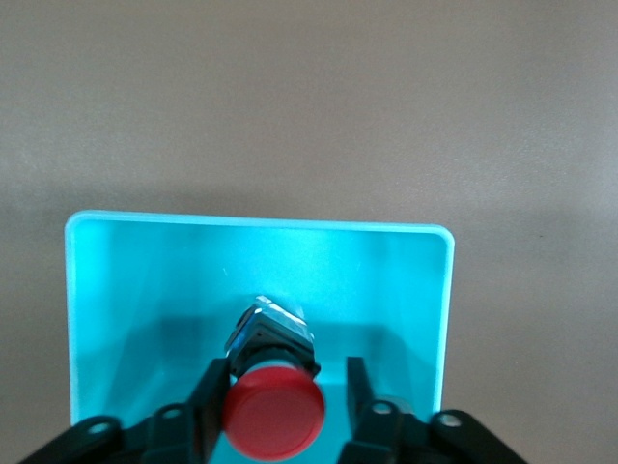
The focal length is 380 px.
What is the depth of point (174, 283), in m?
0.205
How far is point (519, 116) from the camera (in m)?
0.203
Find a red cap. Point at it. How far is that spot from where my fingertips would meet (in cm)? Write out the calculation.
Where the fingertips would meet: at (288, 377), depth ≈ 16.4 cm
Red cap: at (273, 408), depth ≈ 12.6 cm
Forward = object depth − fingertip depth = 12.6 − 16.4 = -3.8 cm
Right of the fingertips ≈ -0.3 cm
Down from the fingertips ≈ -0.4 cm
Total distance = √(forward² + right² + down²) = √((-3.8)² + (-0.3)² + (-0.4)²) = 3.8 cm
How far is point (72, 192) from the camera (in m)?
0.200
